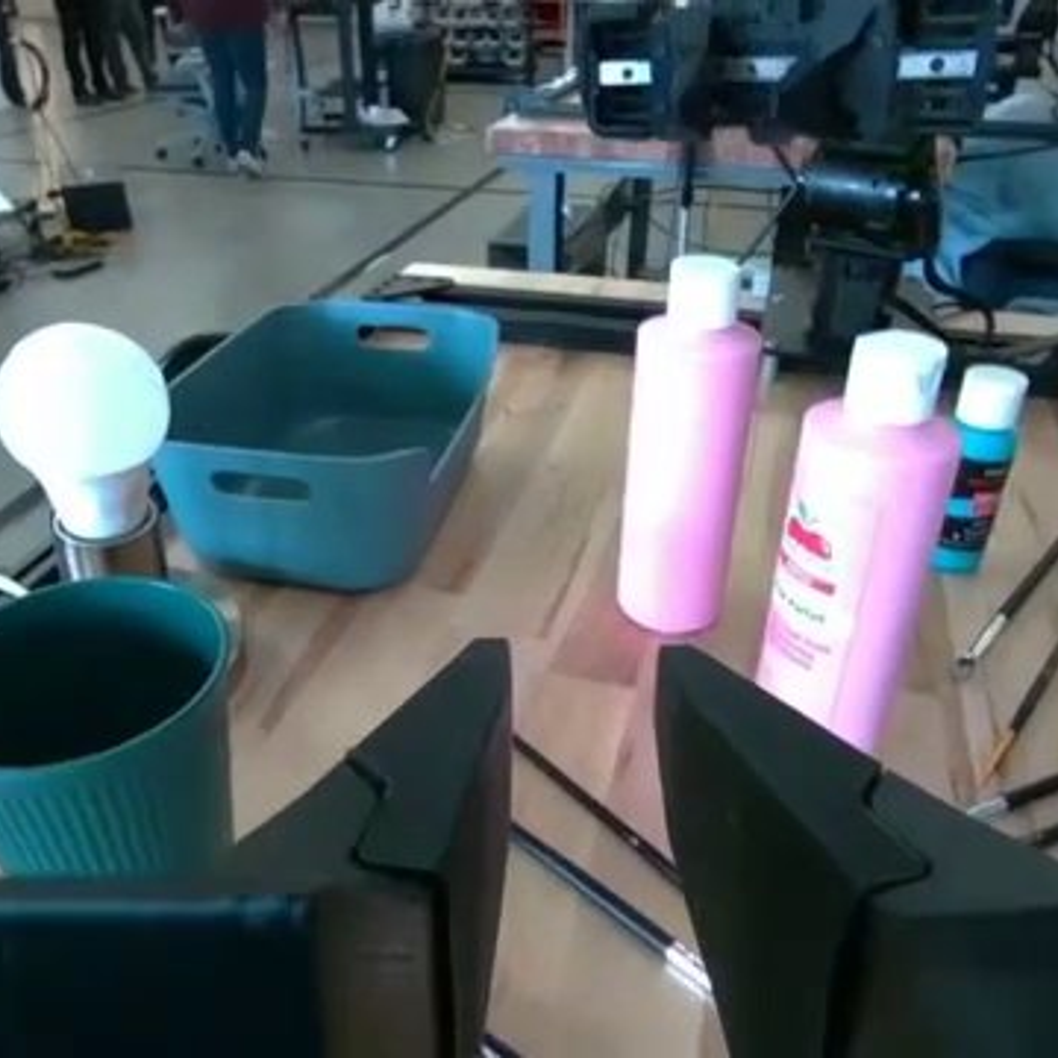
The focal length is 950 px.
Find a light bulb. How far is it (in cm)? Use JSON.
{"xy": [80, 395], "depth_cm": 32.1}
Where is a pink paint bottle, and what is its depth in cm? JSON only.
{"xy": [880, 454], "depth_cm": 28.9}
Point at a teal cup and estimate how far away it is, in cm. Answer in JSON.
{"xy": [69, 695], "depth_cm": 28.9}
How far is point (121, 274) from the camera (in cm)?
381.2
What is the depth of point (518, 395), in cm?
66.5
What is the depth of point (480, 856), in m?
0.07
